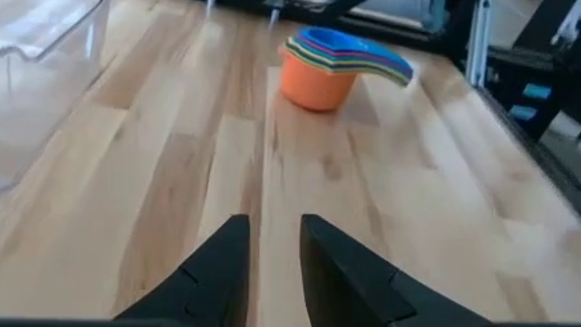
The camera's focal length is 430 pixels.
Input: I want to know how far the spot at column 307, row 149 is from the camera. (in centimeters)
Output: 42.4 cm
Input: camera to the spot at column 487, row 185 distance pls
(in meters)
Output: 0.459 m
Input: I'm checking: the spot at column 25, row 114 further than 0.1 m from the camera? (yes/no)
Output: yes
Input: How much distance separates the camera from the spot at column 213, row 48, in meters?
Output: 0.560 m
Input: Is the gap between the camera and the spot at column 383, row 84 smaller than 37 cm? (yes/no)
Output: no
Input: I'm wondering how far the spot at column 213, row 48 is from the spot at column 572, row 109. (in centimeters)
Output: 67.2 cm
